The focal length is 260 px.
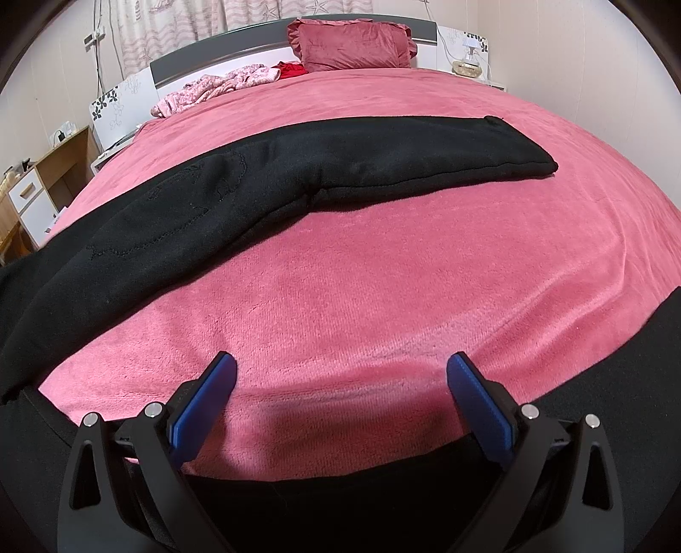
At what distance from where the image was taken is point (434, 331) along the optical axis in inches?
3.84

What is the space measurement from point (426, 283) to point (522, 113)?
23.74 inches

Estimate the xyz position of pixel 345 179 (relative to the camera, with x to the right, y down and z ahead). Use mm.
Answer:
(2, -64, 150)

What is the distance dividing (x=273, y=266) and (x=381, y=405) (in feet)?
0.277

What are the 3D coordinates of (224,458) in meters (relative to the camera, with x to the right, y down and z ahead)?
(-0.042, 0.063, 0.072)

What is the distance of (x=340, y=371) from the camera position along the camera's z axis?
9.1 cm

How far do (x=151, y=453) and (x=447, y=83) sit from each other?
39.02 inches

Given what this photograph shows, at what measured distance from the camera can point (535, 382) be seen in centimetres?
7.7

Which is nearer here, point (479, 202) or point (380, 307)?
point (380, 307)

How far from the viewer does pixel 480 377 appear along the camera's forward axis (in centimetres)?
7.4

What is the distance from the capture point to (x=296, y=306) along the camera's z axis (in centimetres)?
11.2

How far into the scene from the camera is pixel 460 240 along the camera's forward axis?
130 millimetres

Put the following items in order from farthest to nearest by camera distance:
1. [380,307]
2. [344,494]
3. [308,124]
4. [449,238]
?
[308,124], [449,238], [380,307], [344,494]

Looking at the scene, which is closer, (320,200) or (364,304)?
(364,304)

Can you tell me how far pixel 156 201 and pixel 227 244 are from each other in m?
0.097

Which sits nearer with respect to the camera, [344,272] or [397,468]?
[397,468]

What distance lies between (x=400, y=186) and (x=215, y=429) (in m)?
0.163

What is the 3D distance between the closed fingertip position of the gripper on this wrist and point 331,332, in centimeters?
3.3

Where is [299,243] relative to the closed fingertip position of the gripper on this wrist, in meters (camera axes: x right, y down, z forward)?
(-0.024, -0.058, 0.009)

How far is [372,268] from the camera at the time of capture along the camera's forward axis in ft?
0.400

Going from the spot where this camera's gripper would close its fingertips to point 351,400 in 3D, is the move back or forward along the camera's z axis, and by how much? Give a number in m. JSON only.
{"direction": "back", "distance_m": 0.046}

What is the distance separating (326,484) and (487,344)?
0.259ft

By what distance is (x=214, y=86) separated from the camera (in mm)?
857

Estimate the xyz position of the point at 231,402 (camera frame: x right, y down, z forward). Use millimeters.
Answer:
(-42, 44, 85)

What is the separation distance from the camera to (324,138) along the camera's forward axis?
0.639 feet

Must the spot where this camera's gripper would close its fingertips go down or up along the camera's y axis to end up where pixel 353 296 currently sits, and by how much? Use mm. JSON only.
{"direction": "up", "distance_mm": 31}

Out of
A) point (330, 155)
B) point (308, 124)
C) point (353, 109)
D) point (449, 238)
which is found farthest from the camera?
point (353, 109)
